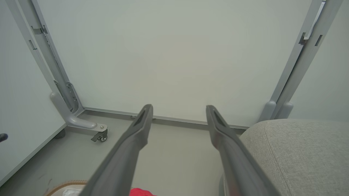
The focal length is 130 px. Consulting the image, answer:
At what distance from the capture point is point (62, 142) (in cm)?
64.7

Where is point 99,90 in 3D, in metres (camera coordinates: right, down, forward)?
(-0.377, -0.036, 0.671)

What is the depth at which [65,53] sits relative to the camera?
585 millimetres

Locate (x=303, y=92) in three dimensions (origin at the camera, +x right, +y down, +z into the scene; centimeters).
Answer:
(49.1, -1.9, 49.6)

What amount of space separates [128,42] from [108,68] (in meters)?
0.166

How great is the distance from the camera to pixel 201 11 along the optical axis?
0.417 meters

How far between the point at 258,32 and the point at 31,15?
2.717 feet

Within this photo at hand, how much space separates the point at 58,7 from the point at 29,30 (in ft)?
0.434

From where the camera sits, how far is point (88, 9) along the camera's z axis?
466 mm

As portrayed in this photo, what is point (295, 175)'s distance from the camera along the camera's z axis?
200mm

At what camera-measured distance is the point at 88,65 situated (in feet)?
1.974

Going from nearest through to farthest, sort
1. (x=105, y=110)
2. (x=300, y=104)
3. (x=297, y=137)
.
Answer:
(x=297, y=137) < (x=300, y=104) < (x=105, y=110)

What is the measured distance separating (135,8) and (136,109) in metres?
0.454

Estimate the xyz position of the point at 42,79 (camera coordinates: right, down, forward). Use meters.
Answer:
(-0.531, -0.072, 0.516)

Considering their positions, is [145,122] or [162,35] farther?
[162,35]

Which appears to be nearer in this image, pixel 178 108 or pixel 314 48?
pixel 314 48

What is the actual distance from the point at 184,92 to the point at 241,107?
0.847ft

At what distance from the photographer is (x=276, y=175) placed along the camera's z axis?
216mm

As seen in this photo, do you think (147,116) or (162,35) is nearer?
(147,116)

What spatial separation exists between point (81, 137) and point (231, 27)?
829mm

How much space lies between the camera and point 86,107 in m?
0.754

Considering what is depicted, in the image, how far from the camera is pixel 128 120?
0.782 meters

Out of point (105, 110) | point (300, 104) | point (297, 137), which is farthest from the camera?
point (105, 110)
